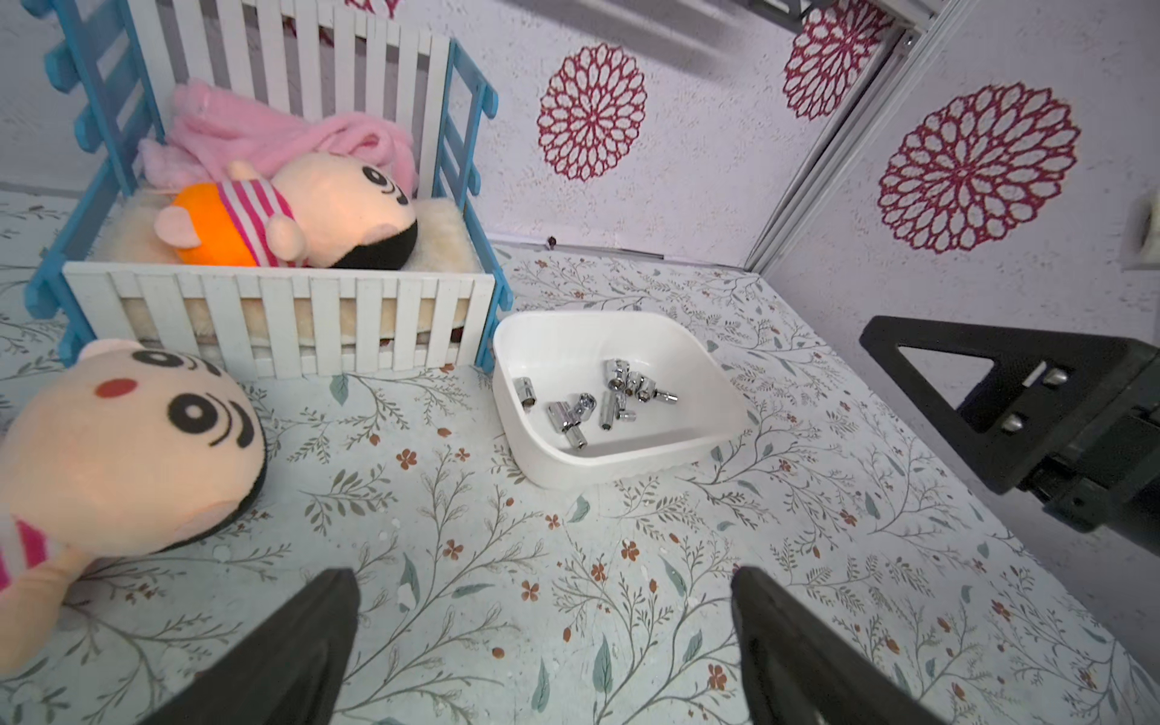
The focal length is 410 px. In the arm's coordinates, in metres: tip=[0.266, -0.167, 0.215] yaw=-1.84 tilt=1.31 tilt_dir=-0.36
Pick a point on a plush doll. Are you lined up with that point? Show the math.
Plush doll: pixel (328, 215)
Where the gripper would land if it went straight down: below the picture
Offset right in the picture ≈ -0.149 m
Offset up in the picture ≈ 0.259 m
Picture right, in the arm's axes = (cos(yaw), sin(yaw)) = (cos(-1.84), sin(-1.84)) = (-0.266, -0.964)
Picture up, in the arm's axes = (-sin(yaw), cos(yaw)) = (0.964, -0.266)
Move = offset right · picture right + offset up · picture up = -0.149 · (-0.266, -0.964) + 0.259 · (0.964, -0.266) = (0.289, 0.075) m
New position = tip + move = (0.266, -0.167) + (0.289, 0.075) = (0.555, -0.092) m
Length of the move = √(0.289² + 0.075²) = 0.299 m
Lined up (within 0.02 m)? 0.299 ≥ 0.02, so no
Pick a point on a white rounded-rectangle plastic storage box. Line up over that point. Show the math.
White rounded-rectangle plastic storage box: pixel (553, 348)
Where the gripper would land if it went straight down: below the picture
Offset right in the picture ≈ 0.056 m
Offset up in the picture ≈ 0.279 m
Picture right, in the arm's axes = (cos(yaw), sin(yaw)) = (cos(-1.84), sin(-1.84)) = (-0.266, -0.964)
Picture up, in the arm's axes = (-sin(yaw), cos(yaw)) = (0.964, -0.266)
Move = offset right · picture right + offset up · picture up = 0.056 · (-0.266, -0.964) + 0.279 · (0.964, -0.266) = (0.254, -0.128) m
New position = tip + move = (0.266, -0.167) + (0.254, -0.128) = (0.520, -0.295) m
Length of the move = √(0.254² + (-0.128)²) = 0.284 m
Lined up already (within 0.02 m)? 0.284 ≥ 0.02, so no
